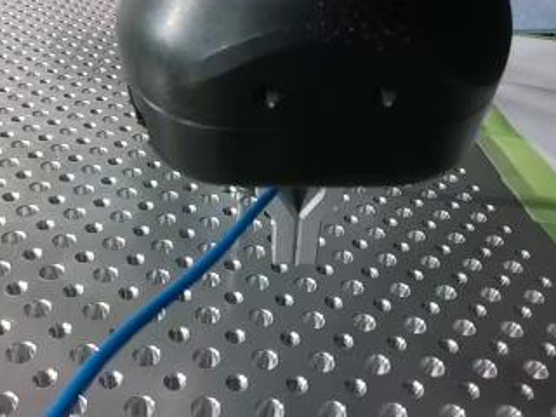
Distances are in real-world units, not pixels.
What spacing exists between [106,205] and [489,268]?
0.586 ft

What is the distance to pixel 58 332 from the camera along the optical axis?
179 mm

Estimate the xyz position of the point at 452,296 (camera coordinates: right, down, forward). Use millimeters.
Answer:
(74, 37, 225)

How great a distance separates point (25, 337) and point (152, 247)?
0.07 meters

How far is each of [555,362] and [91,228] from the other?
0.19 m

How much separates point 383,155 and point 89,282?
148 millimetres

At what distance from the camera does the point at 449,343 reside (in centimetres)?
20.2

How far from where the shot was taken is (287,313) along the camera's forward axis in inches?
7.89

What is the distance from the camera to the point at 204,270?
0.21 meters

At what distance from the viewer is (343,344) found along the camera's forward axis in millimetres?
196

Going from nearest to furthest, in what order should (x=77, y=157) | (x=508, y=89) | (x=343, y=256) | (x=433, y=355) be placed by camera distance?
(x=433, y=355), (x=343, y=256), (x=77, y=157), (x=508, y=89)

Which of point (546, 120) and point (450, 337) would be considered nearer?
point (450, 337)

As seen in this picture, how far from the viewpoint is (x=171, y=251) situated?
0.22m

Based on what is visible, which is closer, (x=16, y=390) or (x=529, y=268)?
(x=16, y=390)

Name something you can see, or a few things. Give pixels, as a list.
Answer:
- blue cable (169, 294)

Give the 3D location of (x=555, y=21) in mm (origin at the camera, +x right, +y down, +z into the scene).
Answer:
(371, -250, 734)

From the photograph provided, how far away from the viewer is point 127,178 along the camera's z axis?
26.5 centimetres

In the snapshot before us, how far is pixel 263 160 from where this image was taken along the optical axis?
0.09m
